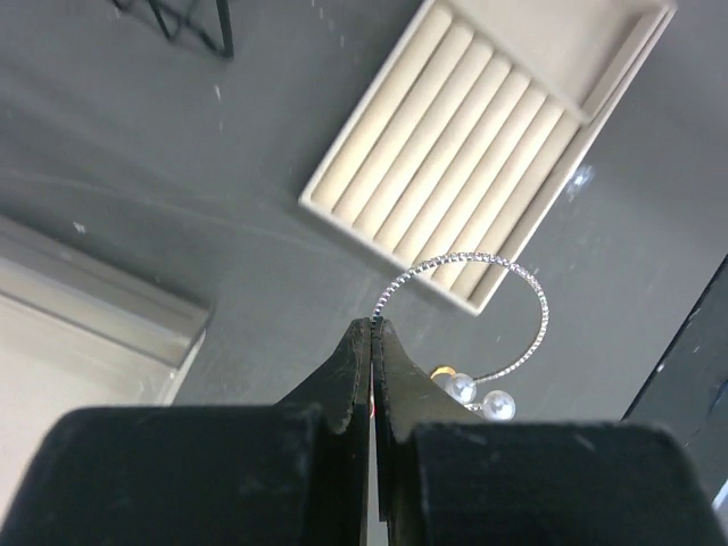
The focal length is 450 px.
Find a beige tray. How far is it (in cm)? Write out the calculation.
Pixel: (469, 133)
Opposite edges: (395, 47), (577, 163)
Size in pixels = √((577 - 395)² + (163 - 47)²) = 216 px
Physical size ≈ 13.2 cm
Depth = focal length · physical size / size in pixels = 450 · 13.2 / 216 = 27.5 cm
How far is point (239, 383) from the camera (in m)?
0.29
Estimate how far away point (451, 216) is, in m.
0.28
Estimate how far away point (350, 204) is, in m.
0.27
